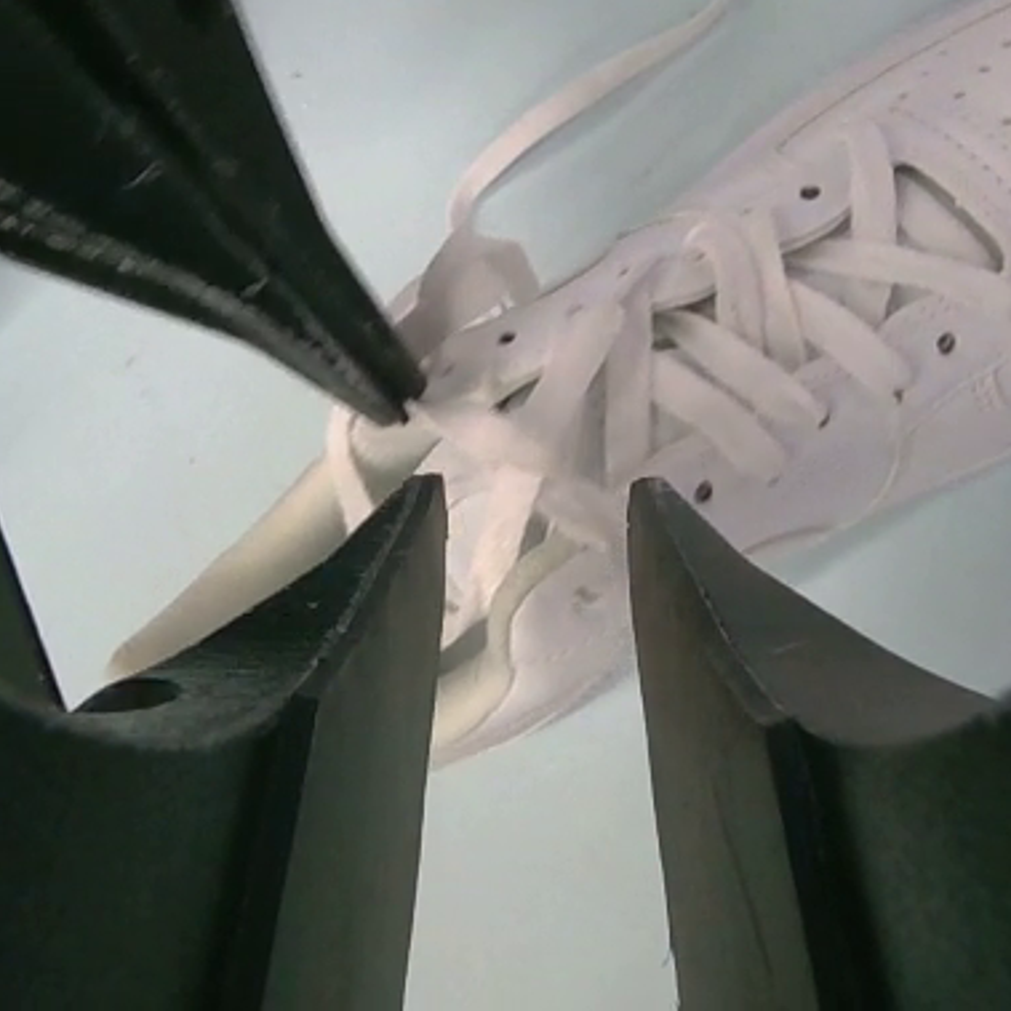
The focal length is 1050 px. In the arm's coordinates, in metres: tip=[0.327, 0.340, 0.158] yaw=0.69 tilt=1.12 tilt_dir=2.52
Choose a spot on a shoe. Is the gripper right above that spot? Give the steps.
Shoe: pixel (1006, 222)
Going straight down, the gripper lands at: (619, 504)
Error right in the picture ~ 0.061 m
Error up in the picture ~ 0.049 m
Picture right, in the arm's axes = (cos(yaw), sin(yaw)) = (cos(0.69), sin(0.69)) = (0.771, 0.637)
Picture up, in the arm's axes = (-sin(yaw), cos(yaw)) = (-0.637, 0.771)
Move = error right * picture right + error up * picture up = 0.061 * (0.771, 0.637) + 0.049 * (-0.637, 0.771) = (0.016, 0.077) m
Target = tip + move = (0.327, 0.340) + (0.016, 0.077) = (0.343, 0.417) m
Length of the move = sqrt(0.016**2 + 0.077**2) = 0.079 m
Lined up (within 0.02 m)? 0.079 >= 0.02, so no
